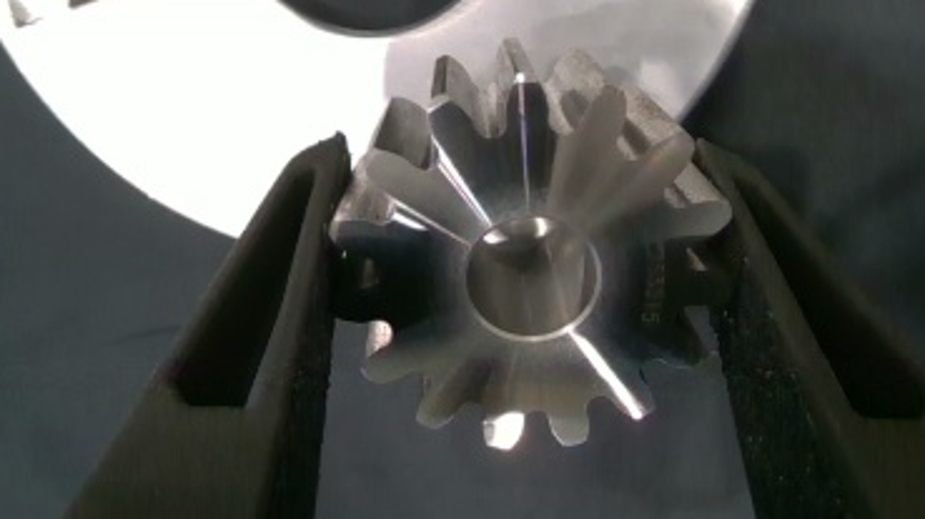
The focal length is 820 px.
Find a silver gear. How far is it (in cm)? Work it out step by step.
Pixel: (530, 196)
Endpoints: (339, 204), (664, 279)
Size in pixels = √((664 − 339)² + (279 − 204)²) = 334 px
Real size ≈ 4.2 cm
Distance from the camera = focal length × real size ÷ size in pixels = 820 × 4.2 ÷ 334 = 10.3 cm
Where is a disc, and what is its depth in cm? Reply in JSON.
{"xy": [184, 71], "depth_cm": 15.6}
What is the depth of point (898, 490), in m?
0.07
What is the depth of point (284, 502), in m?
0.08
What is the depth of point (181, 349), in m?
0.08
